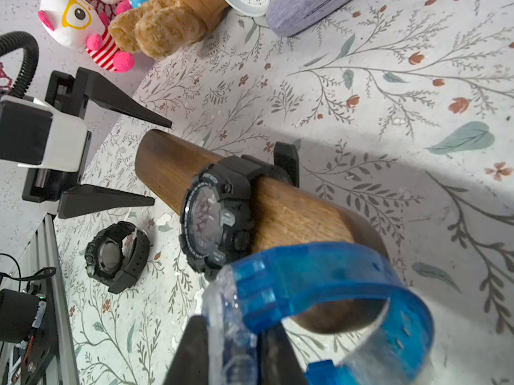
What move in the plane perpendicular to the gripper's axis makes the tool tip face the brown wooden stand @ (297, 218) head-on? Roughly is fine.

0.03 m to the right, 0.00 m up

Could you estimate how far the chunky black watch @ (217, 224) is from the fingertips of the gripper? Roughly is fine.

0.06 m

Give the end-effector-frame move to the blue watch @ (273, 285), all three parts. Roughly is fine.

0.01 m to the right, 0.02 m up, 0.00 m back

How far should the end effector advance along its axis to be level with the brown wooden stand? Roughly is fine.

0.05 m

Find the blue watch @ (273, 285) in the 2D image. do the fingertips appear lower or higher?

lower

